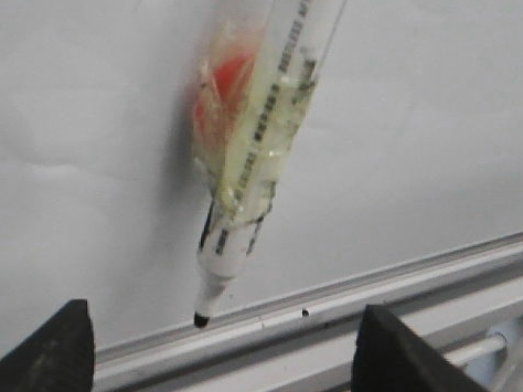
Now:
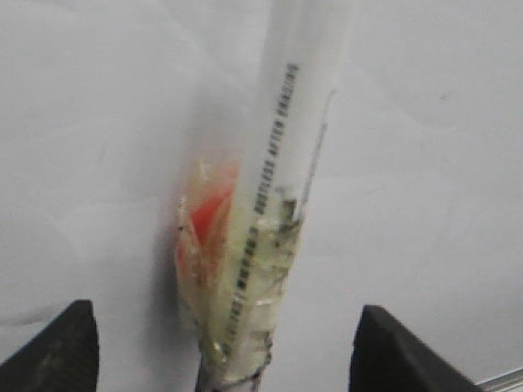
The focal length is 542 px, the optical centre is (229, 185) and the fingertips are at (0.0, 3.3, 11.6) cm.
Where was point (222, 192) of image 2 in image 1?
[246, 52]
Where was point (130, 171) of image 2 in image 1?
[161, 27]
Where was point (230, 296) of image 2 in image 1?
[246, 147]
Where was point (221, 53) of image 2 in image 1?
out of view
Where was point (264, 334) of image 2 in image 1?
[271, 183]
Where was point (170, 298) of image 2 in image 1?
[183, 154]
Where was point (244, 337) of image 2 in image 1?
[255, 184]
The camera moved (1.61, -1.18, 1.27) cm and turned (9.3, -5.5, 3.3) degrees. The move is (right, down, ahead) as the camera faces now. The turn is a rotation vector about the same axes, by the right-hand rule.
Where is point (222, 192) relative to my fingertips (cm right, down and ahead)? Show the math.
In image 1: (246, 52)
Lens distortion: small
Corrected for the turn = (246, 52) rotated by (-9.3, 5.5, -3.3) degrees = (292, 140)
Disparity in x = 292 - 222 = 70 px
Pixels from centre = 292 - 229 = 63 px
Depth = (focal length · move right - pixels from centre · move ahead) / disparity = (542 · 1.61 - 63 · 1.27) / 70 = (872.62 - 80.01) / 70 = 792.61 / 70 = 11.3 cm
Right of the camera = (x - centre x) · depth / focal length = (222 - 229) · 11.3 / 542 = -0.1 cm
Down from the camera = (y - centre y) · depth / focal length = (192 - 185) · 11.3 / 542 = 0.1 cm
From the fingertips = (right, down, depth) - fingertips = (-0.1, 0.1, 11.3) - (0.0, 3.3, 11.6) = (-0.1, -3.2, -0.3) cm
Between the fingers? no
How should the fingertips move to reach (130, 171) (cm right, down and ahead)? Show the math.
In image 1: (161, 27)
Lens distortion: small
Corrected for the turn = (161, 27) rotated by (-9.3, 5.5, -3.3) degrees = (209, 122)
Disparity in x = 209 - 130 = 79 px
Pixels from centre = 209 - 229 = -20 px
Depth = (focal length · move right - pixels from centre · move ahead) / disparity = (542 · 1.61 - (-20) · 1.27) / 79 = (872.62 - (-25.4)) / 79 = 898.02 / 79 = 11.4 cm
Right of the camera = (x - centre x) · depth / focal length = (130 - 229) · 11.4 / 542 = -2.1 cm
Down from the camera = (y - centre y) · depth / focal length = (171 - 185) · 11.4 / 542 = -0.3 cm
From the fingertips = (right, down, depth) - fingertips = (-2.1, -0.3, 11.4) - (0.0, 3.3, 11.6) = (-2.1, -3.6, -0.2) cm
Between the fingers? no
